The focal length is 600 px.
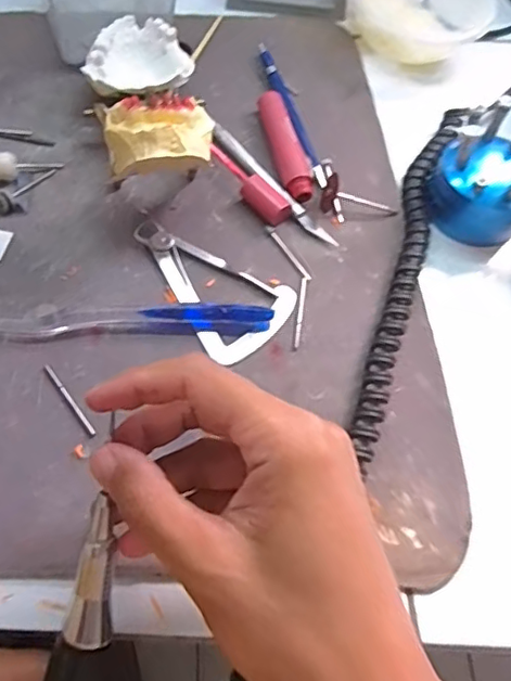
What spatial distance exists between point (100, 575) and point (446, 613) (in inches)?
6.03

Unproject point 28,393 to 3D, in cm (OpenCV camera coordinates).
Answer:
(-11.5, 2.6, 30.1)

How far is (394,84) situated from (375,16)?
51 millimetres

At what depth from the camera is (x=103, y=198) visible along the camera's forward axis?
0.357 metres

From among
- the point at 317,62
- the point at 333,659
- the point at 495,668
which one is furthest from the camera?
the point at 495,668

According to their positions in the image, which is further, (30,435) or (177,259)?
(177,259)

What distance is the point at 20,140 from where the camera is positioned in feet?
1.194

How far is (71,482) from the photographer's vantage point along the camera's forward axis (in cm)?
28.9

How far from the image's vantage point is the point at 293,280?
35.4 cm

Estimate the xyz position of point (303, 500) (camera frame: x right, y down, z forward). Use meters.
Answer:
(0.013, 0.047, 0.204)

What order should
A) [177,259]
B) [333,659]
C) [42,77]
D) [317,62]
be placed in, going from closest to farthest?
1. [333,659]
2. [177,259]
3. [42,77]
4. [317,62]

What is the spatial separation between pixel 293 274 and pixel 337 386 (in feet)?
0.223

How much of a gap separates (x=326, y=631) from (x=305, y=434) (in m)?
0.054

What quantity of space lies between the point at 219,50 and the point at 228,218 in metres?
0.158

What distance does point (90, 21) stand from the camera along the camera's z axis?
15.11 inches

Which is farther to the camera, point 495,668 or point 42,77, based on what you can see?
point 495,668

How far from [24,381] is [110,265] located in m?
0.081

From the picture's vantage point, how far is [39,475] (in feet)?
0.941

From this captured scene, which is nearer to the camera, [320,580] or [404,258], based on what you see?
[320,580]

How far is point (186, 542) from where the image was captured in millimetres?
208

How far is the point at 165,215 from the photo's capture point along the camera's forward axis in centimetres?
35.9

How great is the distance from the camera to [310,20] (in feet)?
1.514

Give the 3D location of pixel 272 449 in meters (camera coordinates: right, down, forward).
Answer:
(0.004, 0.033, 0.209)
